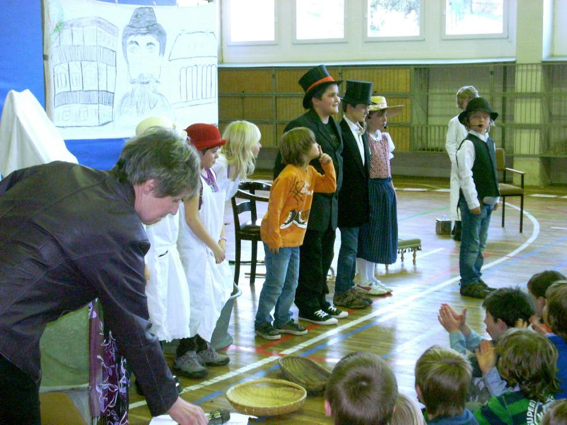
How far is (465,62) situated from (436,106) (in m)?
0.93

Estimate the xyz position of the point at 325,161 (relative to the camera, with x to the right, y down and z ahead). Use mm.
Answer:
(275, -335, 4902)

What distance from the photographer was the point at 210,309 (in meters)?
4.18

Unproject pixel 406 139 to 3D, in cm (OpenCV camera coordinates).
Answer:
(209, -124, 1281)

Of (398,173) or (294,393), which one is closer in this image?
(294,393)

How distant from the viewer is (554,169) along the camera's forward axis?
1213 cm

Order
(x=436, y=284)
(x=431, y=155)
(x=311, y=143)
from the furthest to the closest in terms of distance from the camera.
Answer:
(x=431, y=155)
(x=436, y=284)
(x=311, y=143)

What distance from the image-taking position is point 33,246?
203 centimetres

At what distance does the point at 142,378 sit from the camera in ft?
7.06

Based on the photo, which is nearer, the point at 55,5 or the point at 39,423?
the point at 39,423

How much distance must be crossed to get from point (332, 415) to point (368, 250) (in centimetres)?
371

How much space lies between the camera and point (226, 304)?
180 inches

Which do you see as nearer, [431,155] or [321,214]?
[321,214]

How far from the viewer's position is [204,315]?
417cm

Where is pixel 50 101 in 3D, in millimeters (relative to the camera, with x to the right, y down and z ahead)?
(-1621, -769, 5230)

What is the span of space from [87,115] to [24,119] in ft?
6.05

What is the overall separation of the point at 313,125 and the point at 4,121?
2135 millimetres

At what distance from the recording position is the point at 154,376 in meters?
2.17

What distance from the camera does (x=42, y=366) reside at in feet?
10.8

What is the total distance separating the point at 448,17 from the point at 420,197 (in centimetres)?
375

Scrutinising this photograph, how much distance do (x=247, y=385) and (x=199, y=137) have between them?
4.40 feet

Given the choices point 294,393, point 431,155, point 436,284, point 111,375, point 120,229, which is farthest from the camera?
point 431,155

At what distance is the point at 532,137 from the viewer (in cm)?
1189
